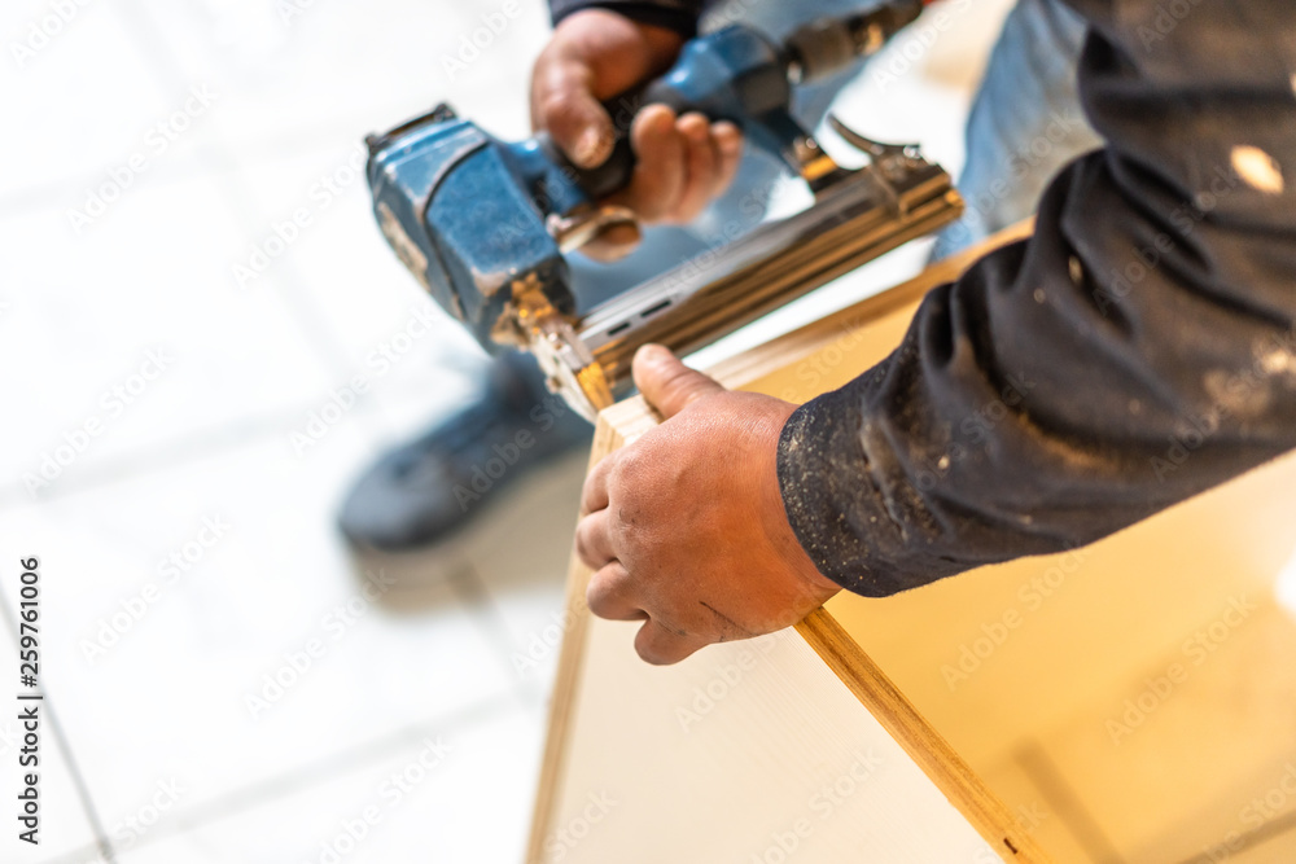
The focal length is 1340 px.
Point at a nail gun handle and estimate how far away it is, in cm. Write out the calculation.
Pixel: (704, 88)
Endpoints: (559, 166), (784, 60)
Size in pixels = √((784 - 559)² + (166 - 60)²) = 249 px
Actual size ≈ 14.6 cm
Depth = focal length × actual size / size in pixels = 1340 × 14.6 / 249 = 78.6 cm
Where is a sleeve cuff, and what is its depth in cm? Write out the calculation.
Pixel: (845, 501)
Endpoints: (801, 406), (889, 595)
Size in pixels = √((889 - 801)² + (595 - 406)²) = 208 px
Actual size ≈ 8.0 cm
Depth = focal length × actual size / size in pixels = 1340 × 8.0 / 208 = 51.5 cm
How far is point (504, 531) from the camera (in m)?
1.067
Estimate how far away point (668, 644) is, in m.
0.593
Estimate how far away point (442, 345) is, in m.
1.154
